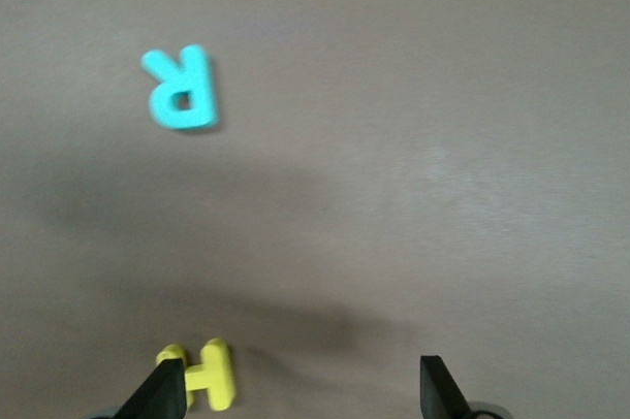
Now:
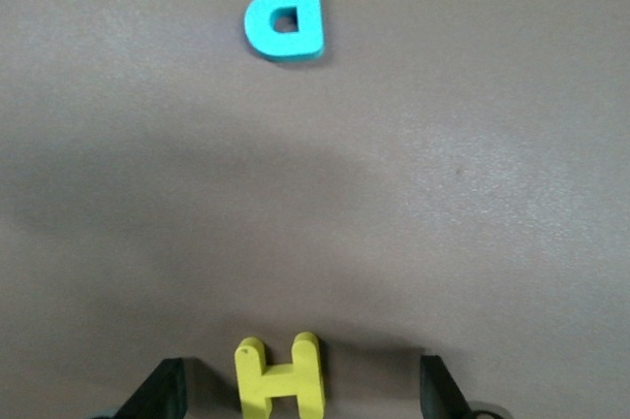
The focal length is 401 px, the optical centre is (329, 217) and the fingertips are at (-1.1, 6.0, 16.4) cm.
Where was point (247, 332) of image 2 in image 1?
[169, 340]
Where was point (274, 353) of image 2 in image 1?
[191, 356]
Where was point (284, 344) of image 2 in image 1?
[199, 348]
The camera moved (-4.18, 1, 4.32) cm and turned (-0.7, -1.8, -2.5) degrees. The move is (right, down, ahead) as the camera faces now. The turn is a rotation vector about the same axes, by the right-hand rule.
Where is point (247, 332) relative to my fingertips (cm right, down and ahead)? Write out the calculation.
Match in image 1: (169, 340)
Lens distortion: small
Without the rotation = (169, 340) rotated by (0.7, 1.8, 2.5) degrees = (179, 327)
Shift in x = 179 - 247 = -68 px
Pixels from centre = 179 - 329 = -150 px
Depth = (focal length * move right - pixels from centre * move ahead) / shift = (401 * (-4.18) - (-150) * 4.32) / (-68) = (-1676.18 - (-648)) / (-68) = -1028.18 / (-68) = 15.1 cm
Right of the camera = (x - centre x) * depth / focal length = (247 - 329) * 15.1 / 401 = -3.1 cm
Down from the camera = (y - centre y) * depth / focal length = (332 - 217) * 15.1 / 401 = 4.3 cm
From the fingertips = (right, down, depth) - fingertips = (-3.1, 4.3, 15.1) - (-1.1, 6.0, 16.4) = (-2.0, -1.7, -1.3) cm
Would the fingertips close on that exact spot? maybe
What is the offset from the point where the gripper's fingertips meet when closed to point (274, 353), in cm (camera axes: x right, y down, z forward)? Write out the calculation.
Match in image 1: (191, 356)
Lens distortion: small
Without the rotation = (191, 356) rotated by (0.7, 1.8, 2.5) degrees = (200, 343)
Shift in x = 200 - 274 = -74 px
Pixels from centre = 200 - 329 = -129 px
Depth = (focal length * move right - pixels from centre * move ahead) / shift = (401 * (-4.18) - (-129) * 4.32) / (-74) = (-1676.18 - (-557.28)) / (-74) = -1118.9 / (-74) = 15.1 cm
Right of the camera = (x - centre x) * depth / focal length = (274 - 329) * 15.1 / 401 = -2.1 cm
Down from the camera = (y - centre y) * depth / focal length = (353 - 217) * 15.1 / 401 = 5.1 cm
From the fingertips = (right, down, depth) - fingertips = (-2.1, 5.1, 15.1) - (-1.1, 6.0, 16.4) = (-1.0, -0.9, -1.3) cm
Would the fingertips close on that exact spot? yes
